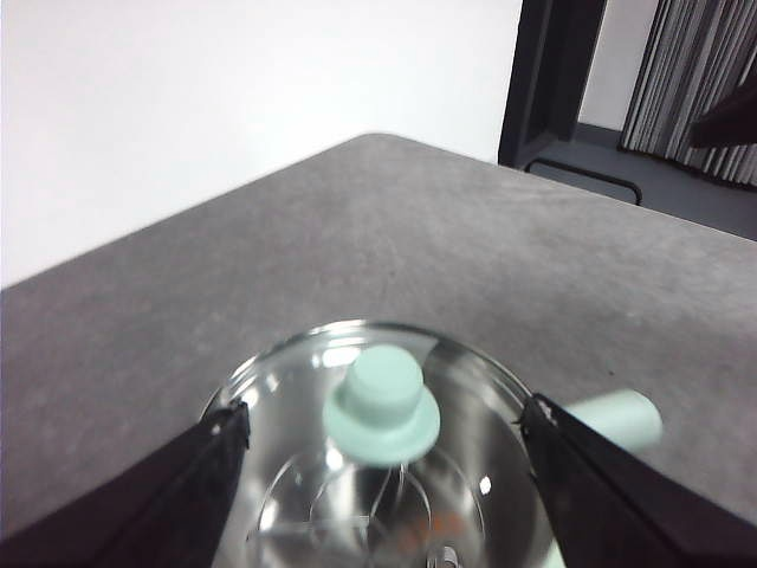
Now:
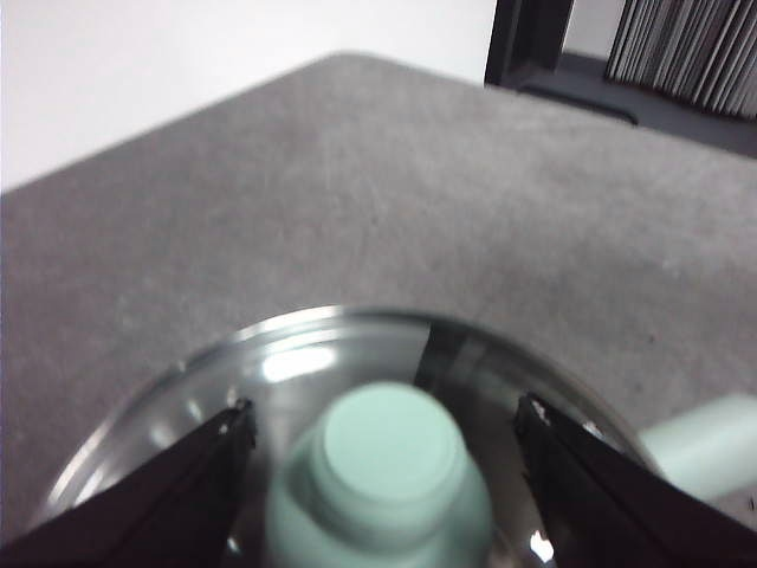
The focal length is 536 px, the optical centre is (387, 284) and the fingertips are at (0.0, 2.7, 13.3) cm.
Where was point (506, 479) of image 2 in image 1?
[467, 443]
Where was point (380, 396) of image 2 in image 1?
[385, 352]
